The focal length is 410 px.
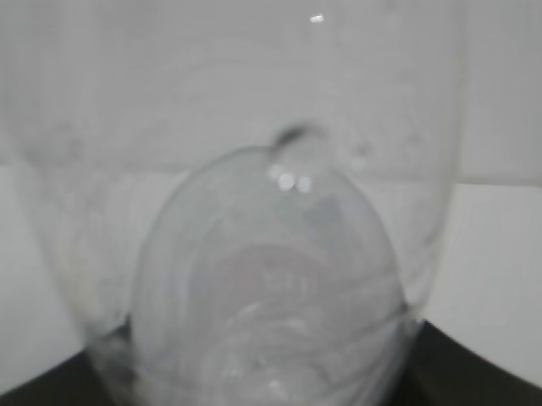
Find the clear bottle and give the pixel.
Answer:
(271, 279)

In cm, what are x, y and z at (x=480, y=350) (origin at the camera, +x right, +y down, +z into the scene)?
(15.4, 12.1, 31.2)

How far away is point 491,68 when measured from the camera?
421 millimetres

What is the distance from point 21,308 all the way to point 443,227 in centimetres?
39.4

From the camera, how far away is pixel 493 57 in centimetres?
41.5

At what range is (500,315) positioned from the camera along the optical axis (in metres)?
0.337

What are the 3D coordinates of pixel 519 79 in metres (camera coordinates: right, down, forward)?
(0.251, -0.109, 0.426)

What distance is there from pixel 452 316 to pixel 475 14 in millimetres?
276

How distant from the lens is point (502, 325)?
12.97 inches

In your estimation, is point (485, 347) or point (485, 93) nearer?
point (485, 347)

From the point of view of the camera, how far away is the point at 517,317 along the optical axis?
13.19 inches

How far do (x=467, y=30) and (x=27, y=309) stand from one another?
467 millimetres

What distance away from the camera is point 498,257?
1.280 ft

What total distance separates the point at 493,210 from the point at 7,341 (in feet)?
1.531

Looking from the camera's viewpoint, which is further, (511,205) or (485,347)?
(511,205)

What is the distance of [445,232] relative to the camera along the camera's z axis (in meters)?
0.420

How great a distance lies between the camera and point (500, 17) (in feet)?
1.285
